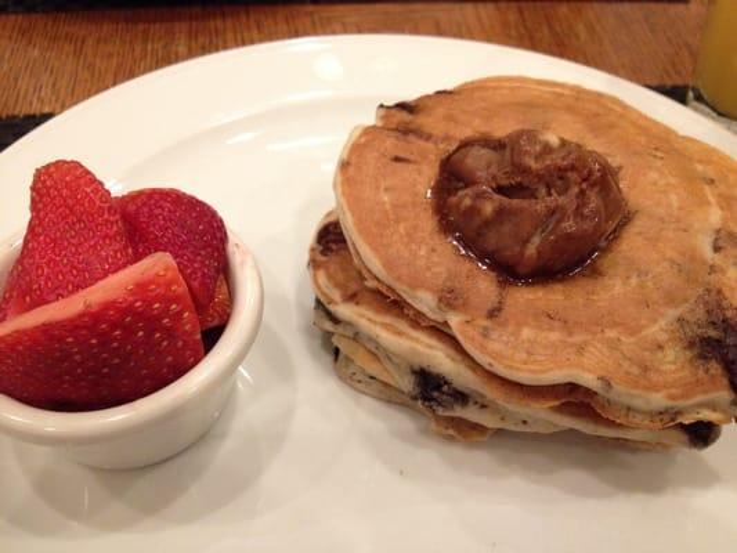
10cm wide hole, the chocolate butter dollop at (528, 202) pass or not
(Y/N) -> Y.
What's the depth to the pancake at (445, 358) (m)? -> 0.300m.
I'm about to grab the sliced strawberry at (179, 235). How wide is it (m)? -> roughly 0.029m
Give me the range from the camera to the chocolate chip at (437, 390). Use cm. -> Around 30.6cm.
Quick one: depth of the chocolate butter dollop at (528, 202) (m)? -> 0.302m, roughly.
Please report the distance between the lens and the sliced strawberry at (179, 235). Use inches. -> Roughly 11.9in from the viewpoint.
